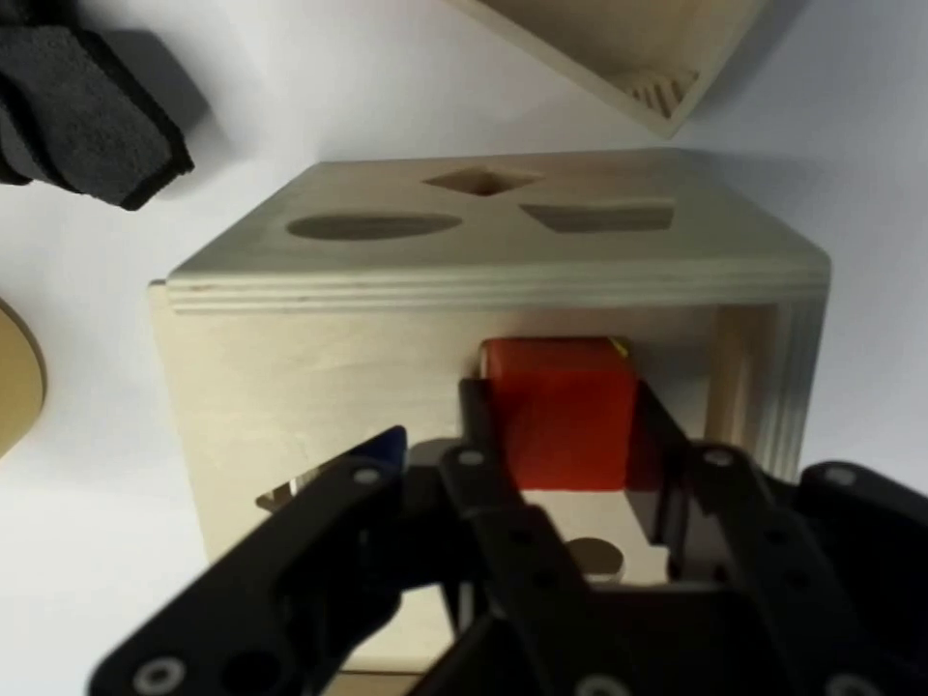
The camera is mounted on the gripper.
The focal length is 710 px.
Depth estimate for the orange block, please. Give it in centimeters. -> 15.6 cm.
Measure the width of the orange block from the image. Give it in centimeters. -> 3.1 cm.
